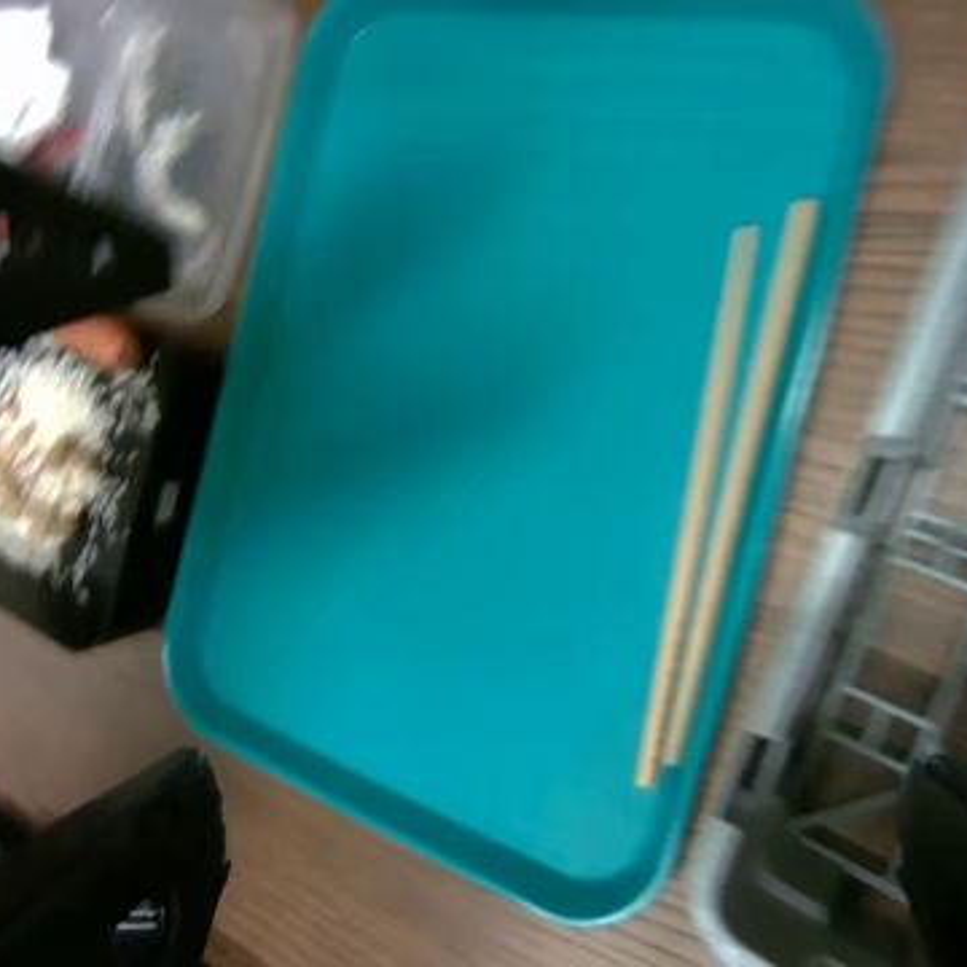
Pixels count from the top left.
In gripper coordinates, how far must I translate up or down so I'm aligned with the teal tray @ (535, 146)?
4.4 cm up

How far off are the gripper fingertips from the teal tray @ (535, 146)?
37.2 cm

